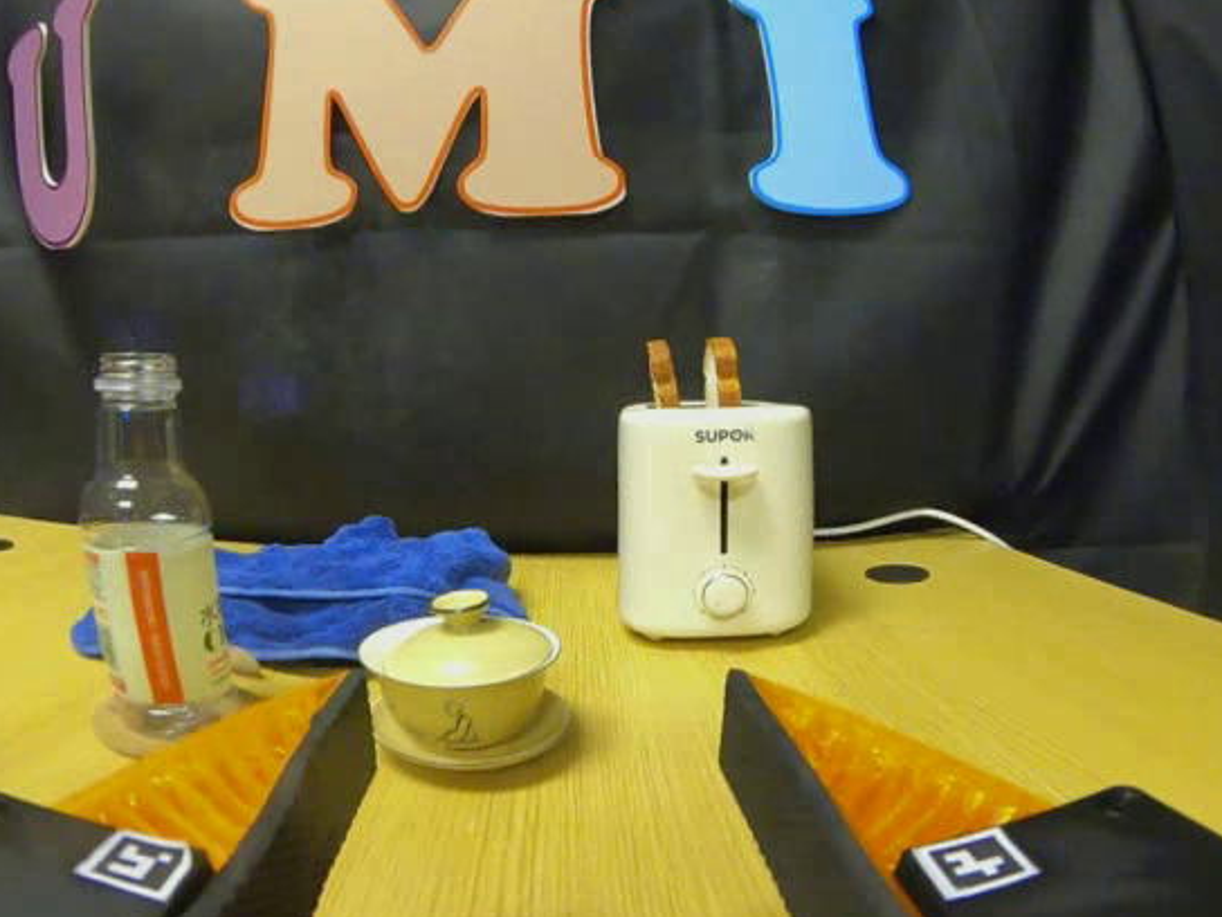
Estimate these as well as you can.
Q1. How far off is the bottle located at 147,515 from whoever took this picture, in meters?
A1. Close to 0.269 m.

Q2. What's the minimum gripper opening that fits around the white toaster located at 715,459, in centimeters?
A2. Roughly 12.4 cm.

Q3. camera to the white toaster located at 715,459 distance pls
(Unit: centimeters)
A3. About 42.7 cm from the camera.

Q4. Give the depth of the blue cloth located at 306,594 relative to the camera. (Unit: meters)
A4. The blue cloth located at 306,594 sits about 0.424 m away.

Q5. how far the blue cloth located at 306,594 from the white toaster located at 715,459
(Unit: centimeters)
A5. Best guess: 27.9 cm.

